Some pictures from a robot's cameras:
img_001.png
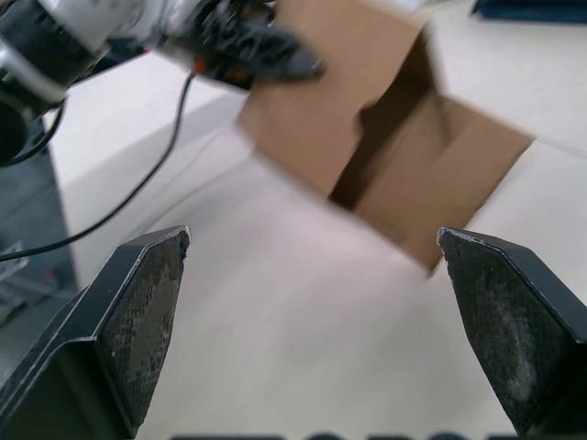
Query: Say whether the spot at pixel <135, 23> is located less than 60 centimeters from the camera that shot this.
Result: yes
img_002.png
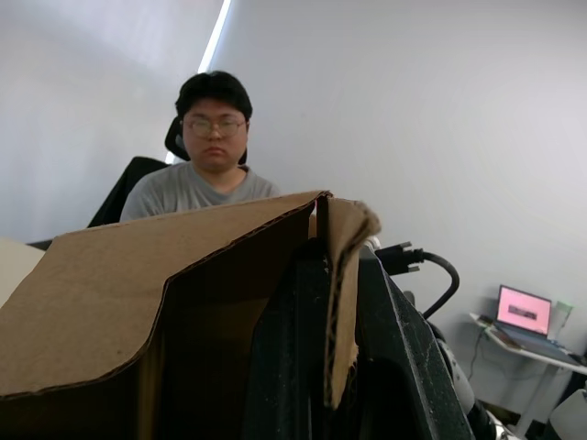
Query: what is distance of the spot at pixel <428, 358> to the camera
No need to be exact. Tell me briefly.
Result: It's roughly 6 centimeters from the lens.
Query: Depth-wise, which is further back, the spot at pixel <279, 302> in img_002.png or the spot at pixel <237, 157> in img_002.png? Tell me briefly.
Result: I think the spot at pixel <237, 157> in img_002.png.
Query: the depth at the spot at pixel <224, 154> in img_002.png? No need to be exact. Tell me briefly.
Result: Estimated at 94 centimeters.
